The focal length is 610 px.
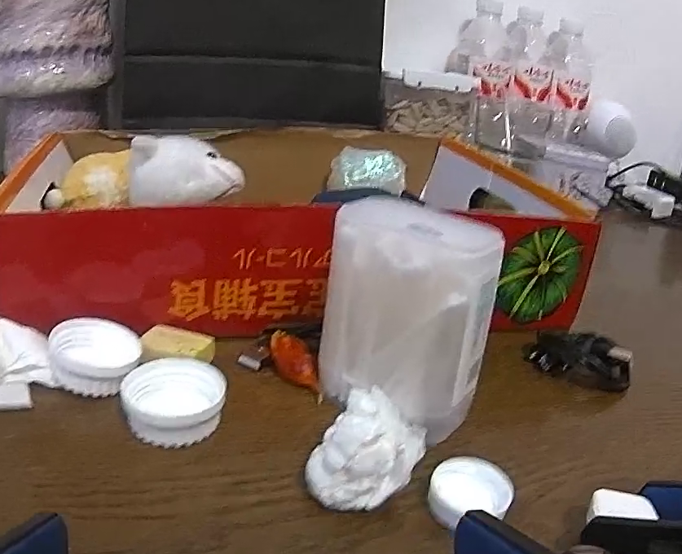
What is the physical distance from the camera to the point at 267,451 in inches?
8.78

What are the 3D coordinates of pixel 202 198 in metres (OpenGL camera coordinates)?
(-0.073, 0.043, -0.318)

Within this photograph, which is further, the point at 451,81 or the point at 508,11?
the point at 508,11

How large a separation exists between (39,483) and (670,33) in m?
0.950

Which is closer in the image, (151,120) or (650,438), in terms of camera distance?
(650,438)

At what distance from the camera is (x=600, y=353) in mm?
305

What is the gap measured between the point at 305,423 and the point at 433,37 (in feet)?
1.983

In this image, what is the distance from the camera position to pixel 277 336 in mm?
280

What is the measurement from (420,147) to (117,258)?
1.079 ft

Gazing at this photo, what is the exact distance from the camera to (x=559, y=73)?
2.356 feet

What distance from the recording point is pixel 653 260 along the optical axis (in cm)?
53.4

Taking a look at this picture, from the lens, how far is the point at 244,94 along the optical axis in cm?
58.3

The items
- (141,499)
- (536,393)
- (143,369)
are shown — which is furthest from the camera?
(536,393)

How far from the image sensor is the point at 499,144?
64.6 cm

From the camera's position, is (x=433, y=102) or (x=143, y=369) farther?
(x=433, y=102)

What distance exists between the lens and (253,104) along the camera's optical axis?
58.9 cm

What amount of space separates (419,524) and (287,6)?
1.677 ft

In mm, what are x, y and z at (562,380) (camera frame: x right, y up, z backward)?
(116, -50, -299)

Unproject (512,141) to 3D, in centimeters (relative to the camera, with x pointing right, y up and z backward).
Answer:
(19.6, 15.7, -66.5)

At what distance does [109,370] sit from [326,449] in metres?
0.099

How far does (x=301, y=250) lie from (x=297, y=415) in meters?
0.081

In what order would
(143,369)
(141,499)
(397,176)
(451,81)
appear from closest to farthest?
(141,499)
(143,369)
(397,176)
(451,81)

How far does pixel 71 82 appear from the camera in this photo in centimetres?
52.7
